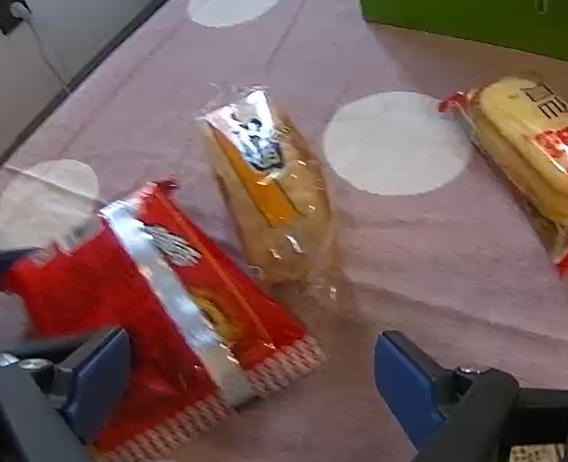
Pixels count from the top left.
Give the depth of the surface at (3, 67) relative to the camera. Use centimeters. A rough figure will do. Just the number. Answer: 100
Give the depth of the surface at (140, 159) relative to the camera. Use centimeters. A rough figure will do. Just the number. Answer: 29
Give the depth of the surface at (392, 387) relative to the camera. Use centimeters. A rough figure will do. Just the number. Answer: 12
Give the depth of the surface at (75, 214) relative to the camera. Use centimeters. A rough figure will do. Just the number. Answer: 27
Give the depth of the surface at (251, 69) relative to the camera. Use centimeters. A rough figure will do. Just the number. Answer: 32
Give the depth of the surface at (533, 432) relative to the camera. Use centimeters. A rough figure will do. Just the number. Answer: 8
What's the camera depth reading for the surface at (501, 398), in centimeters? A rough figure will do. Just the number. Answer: 8
